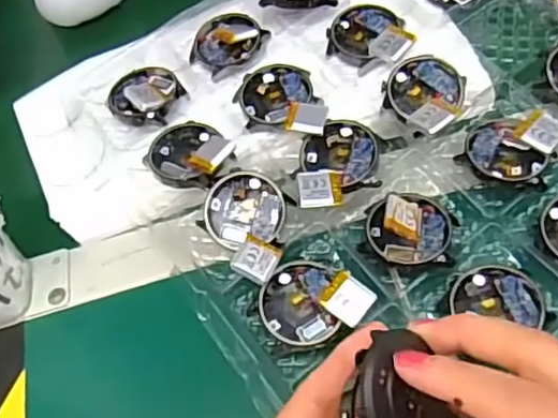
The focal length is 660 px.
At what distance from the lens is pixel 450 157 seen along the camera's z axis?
378 millimetres

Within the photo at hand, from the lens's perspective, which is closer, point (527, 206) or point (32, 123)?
point (527, 206)

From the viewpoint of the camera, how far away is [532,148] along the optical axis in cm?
36.7

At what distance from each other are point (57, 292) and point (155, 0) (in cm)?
29.2

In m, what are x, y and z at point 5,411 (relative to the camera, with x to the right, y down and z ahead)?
(-0.146, 0.107, 0.364)

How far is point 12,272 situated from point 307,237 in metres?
0.169

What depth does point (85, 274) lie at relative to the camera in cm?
40.5

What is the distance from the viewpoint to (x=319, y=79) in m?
0.412

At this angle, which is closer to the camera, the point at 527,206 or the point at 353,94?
the point at 527,206

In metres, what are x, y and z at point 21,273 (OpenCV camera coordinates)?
(-0.149, 0.037, 0.388)

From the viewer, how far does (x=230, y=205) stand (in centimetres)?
37.4

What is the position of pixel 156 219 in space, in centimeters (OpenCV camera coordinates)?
(-6.9, 0.5, 37.2)

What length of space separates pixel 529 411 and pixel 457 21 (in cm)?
28.8

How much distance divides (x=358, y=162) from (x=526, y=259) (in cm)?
10.1

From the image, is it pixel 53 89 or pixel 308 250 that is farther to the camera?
pixel 53 89

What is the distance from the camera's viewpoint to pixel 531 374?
22.1 cm

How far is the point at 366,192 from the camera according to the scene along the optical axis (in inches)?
14.87

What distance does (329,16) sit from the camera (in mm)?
425

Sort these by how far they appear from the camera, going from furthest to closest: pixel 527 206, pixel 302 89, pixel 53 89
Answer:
pixel 53 89 → pixel 302 89 → pixel 527 206

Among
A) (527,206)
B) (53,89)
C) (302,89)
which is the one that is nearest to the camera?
(527,206)

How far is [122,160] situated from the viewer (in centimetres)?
40.6

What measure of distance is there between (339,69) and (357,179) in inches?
3.27

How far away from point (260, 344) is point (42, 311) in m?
0.140
